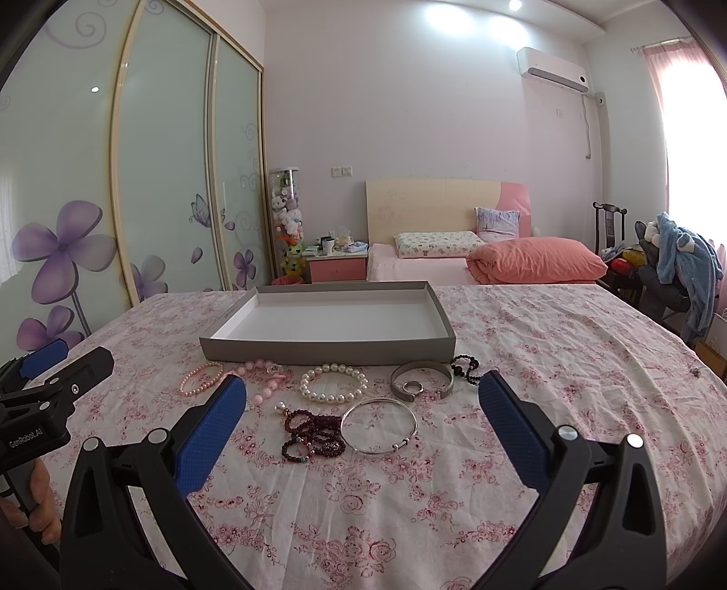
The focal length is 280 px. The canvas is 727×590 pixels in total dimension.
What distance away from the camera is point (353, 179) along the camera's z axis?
2.212 metres

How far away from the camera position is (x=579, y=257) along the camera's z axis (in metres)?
1.082

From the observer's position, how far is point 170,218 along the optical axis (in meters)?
1.101

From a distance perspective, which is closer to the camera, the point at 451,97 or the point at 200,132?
the point at 200,132

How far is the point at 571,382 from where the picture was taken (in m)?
0.240

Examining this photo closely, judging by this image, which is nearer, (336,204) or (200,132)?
(200,132)

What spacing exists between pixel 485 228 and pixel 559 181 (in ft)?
3.531

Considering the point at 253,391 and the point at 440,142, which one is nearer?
the point at 253,391

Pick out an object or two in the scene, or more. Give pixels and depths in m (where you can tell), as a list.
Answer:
- dark red bead string (311, 434)
- bed (455, 263): 1.756 m
- shallow grey box (327, 352): 0.312 m
- silver bangle (378, 425)
- grey cuff (423, 380): 0.288 m
- black bead bracelet (466, 368)

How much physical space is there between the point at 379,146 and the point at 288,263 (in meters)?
1.242

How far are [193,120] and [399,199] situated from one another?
1.648m

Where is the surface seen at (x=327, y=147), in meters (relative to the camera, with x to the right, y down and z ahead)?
(-0.295, -1.238, 2.121)

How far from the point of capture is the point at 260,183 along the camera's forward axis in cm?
214.0

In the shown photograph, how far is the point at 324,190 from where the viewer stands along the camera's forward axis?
7.393 ft

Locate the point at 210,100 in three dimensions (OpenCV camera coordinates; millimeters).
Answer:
(-934, -1187, 1218)

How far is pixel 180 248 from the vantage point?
1199mm

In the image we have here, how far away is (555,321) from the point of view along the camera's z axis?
375mm

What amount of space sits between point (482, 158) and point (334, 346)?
241.5 centimetres
